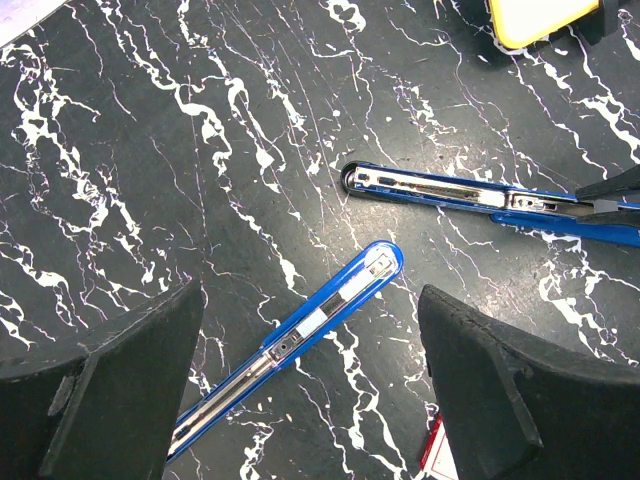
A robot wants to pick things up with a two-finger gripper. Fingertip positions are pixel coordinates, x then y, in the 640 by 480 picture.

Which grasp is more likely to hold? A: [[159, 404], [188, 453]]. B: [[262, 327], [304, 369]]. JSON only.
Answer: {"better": "B", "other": "off_balance"}

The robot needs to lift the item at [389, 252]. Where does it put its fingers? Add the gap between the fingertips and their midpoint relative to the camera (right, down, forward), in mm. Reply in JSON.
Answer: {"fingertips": [[269, 323], [304, 367]], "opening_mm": 50, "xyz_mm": [-24, 93, 356]}

